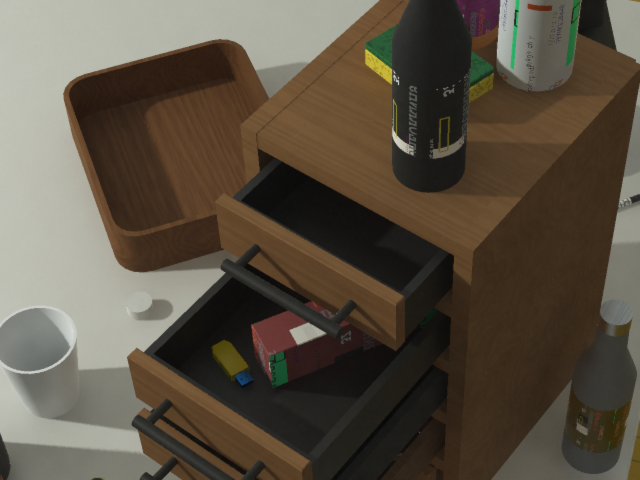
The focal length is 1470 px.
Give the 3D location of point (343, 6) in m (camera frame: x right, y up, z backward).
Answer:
(0.032, 0.316, -1.989)

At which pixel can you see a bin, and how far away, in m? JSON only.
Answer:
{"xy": [164, 147], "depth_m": 1.824}

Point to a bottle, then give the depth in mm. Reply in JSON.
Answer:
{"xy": [601, 394], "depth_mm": 1396}

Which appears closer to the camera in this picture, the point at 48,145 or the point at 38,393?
the point at 38,393

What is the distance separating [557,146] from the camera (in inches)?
47.99

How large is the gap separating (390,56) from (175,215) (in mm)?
555

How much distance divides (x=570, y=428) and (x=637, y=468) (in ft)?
3.229

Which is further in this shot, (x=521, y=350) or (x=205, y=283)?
(x=205, y=283)

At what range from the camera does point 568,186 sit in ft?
4.154

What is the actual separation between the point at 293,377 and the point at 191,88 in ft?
2.338

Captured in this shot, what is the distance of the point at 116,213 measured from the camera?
69.10 inches

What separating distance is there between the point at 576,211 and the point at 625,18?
0.711 meters

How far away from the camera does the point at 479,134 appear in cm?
123.2

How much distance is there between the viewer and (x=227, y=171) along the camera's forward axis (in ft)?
5.883

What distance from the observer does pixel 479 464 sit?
1440mm

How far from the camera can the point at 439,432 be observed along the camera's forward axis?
54.49 inches

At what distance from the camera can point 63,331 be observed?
1.554 metres

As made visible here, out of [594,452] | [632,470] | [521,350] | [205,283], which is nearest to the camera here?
[521,350]

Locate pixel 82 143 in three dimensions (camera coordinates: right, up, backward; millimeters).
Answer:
(-282, 115, -1748)
